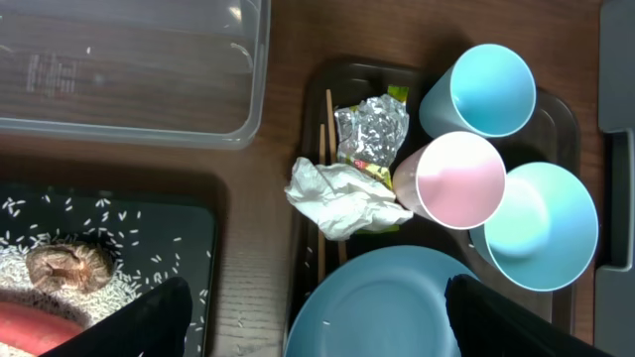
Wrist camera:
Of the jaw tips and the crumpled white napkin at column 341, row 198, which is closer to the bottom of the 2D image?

The jaw tips are nearer the bottom of the 2D image than the crumpled white napkin at column 341, row 198.

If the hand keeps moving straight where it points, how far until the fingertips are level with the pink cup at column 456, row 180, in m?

Approx. 0.194 metres.

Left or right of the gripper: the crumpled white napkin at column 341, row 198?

Right, judging by the image.

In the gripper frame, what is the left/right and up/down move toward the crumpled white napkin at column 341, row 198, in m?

Move the gripper 0.020 metres to the right and 0.071 metres down.

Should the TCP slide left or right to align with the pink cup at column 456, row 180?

It's right for the pink cup at column 456, row 180.

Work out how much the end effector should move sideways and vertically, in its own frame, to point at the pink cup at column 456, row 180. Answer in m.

The sideways and vertical offset from the gripper's axis to the pink cup at column 456, row 180 is 0.125 metres to the right and 0.059 metres down.

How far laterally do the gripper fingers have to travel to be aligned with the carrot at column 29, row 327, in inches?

9.1 inches to the left or so.

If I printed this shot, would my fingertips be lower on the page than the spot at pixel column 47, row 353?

No.

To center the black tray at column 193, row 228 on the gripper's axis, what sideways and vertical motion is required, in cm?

The alignment correction needed for the black tray at column 193, row 228 in the tool frame is 11.9 centimetres to the left and 10.3 centimetres down.

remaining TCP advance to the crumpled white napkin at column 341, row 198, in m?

About 0.182 metres along the axis.

